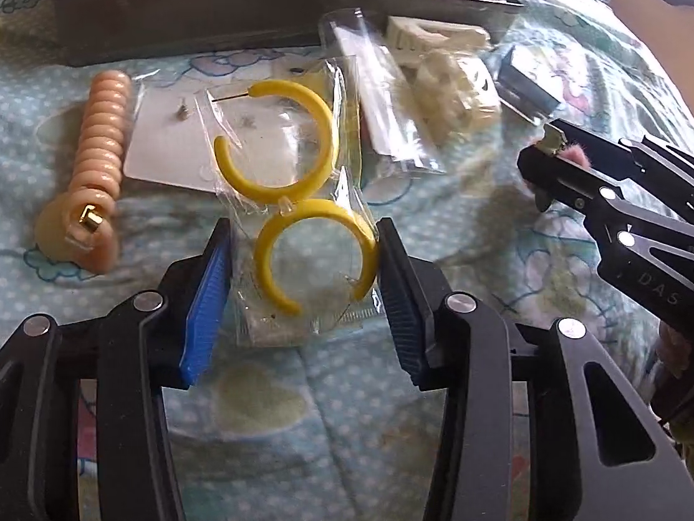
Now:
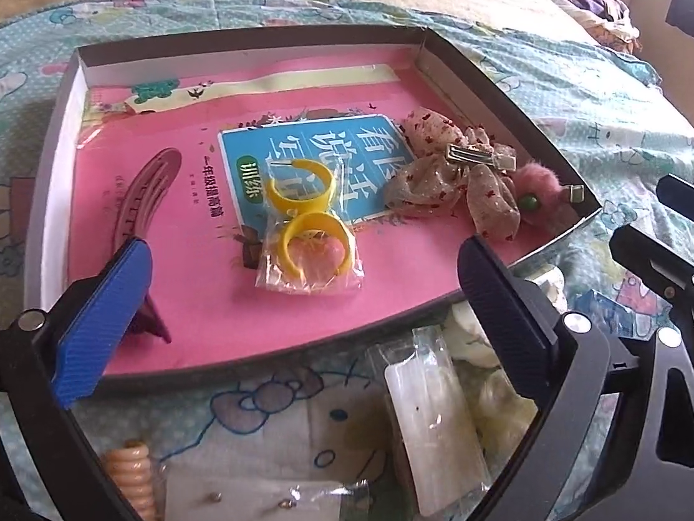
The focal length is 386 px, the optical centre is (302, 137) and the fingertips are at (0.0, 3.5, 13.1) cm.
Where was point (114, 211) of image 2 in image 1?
out of view
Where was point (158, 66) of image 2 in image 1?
out of view
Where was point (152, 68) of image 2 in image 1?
out of view
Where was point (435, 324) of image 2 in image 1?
[376, 18]
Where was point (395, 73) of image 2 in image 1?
out of view
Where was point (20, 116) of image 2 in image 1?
out of view
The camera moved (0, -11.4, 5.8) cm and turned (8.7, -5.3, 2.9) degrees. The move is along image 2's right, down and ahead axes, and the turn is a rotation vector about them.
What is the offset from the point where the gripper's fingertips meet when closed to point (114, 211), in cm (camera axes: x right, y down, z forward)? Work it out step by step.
Match in image 1: out of view, so can't triangulate
Depth by eye ≈ 18.8 cm
Right of the camera ≈ -10.2 cm
Down from the camera ≈ 4.0 cm
From the fingertips = (right, down, depth) - fingertips = (-10.2, 4.0, 18.8) - (0.0, 3.5, 13.1) = (-10.2, 0.5, 5.7) cm
Would the fingertips close on that exact spot? no
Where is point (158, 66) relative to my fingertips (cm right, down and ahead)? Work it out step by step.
Match in image 1: out of view, so can't triangulate
Depth by eye ≈ 27.2 cm
Right of the camera ≈ -10.8 cm
Down from the camera ≈ -5.3 cm
From the fingertips = (right, down, depth) - fingertips = (-10.8, -5.3, 27.2) - (0.0, 3.5, 13.1) = (-10.8, -8.8, 14.1) cm
Would the fingertips close on that exact spot? no
